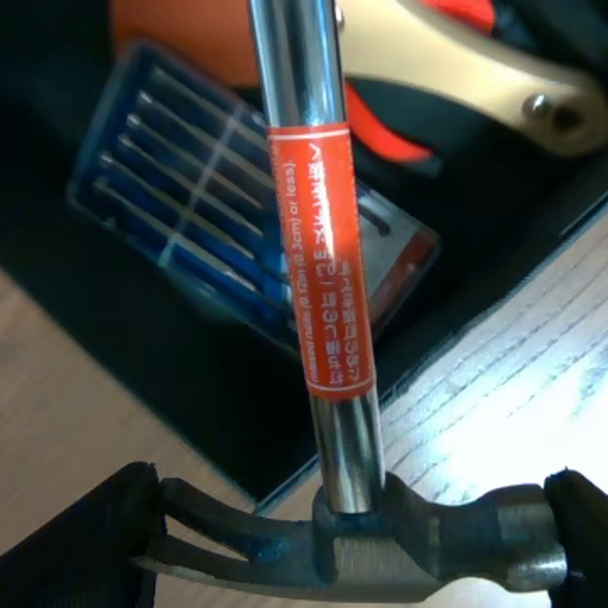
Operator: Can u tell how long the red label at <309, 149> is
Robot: 0.037m.
